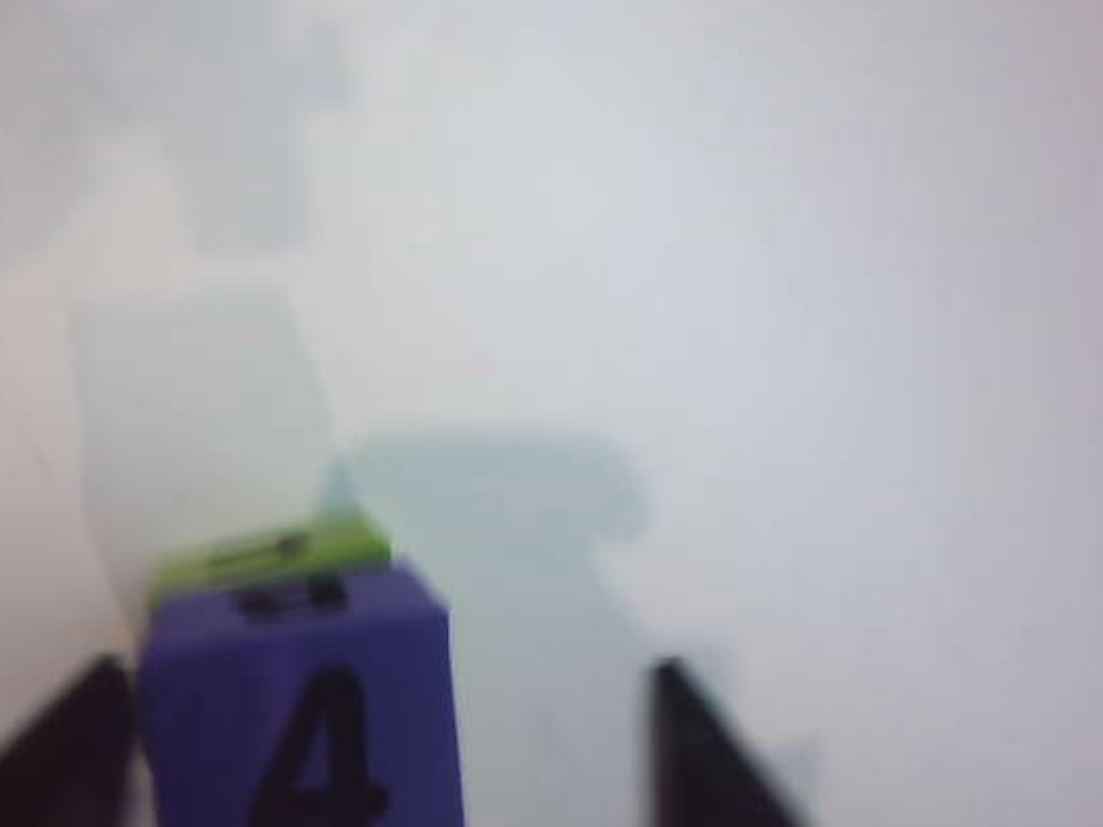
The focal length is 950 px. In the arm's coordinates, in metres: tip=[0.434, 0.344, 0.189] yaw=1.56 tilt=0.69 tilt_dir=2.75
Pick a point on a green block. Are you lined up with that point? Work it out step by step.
Green block: at (338, 540)
Where the gripper would land, going straight down: (280, 518)
Gap right in the image ≈ 0.011 m
Gap up in the image ≈ -0.002 m
Image right, in the arm's axes = (cos(yaw), sin(yaw)) = (cos(1.56), sin(1.56)) = (0.011, 1.000)
Image up, in the arm's axes = (-sin(yaw), cos(yaw)) = (-1.000, 0.011)
Move = gap right × image right + gap up × image up = 0.011 × (0.011, 1.000) + (-0.002) × (-1.000, 0.011) = (0.002, 0.011) m
Goal = tip + move = (0.434, 0.344) + (0.002, 0.011) = (0.436, 0.355) m
Length of the move = √(0.002² + 0.011²) = 0.011 m
Lined up (within 0.02 m)? 0.011 < 0.02, so yes
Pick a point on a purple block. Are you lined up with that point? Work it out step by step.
Purple block: at (297, 696)
Where the gripper would land, going straight down: (280, 518)
Gap right in the image ≈ -0.004 m
Gap up in the image ≈ -0.016 m
Image right, in the arm's axes = (cos(yaw), sin(yaw)) = (cos(1.56), sin(1.56)) = (0.011, 1.000)
Image up, in the arm's axes = (-sin(yaw), cos(yaw)) = (-1.000, 0.011)
Move = gap right × image right + gap up × image up = -0.004 × (0.011, 1.000) + (-0.016) × (-1.000, 0.011) = (0.016, -0.004) m
Goal = tip + move = (0.434, 0.344) + (0.016, -0.004) = (0.450, 0.340) m
Length of the move = √(0.016² + (-0.004)²) = 0.016 m
Lined up (within 0.02 m)? 0.016 < 0.02, so yes
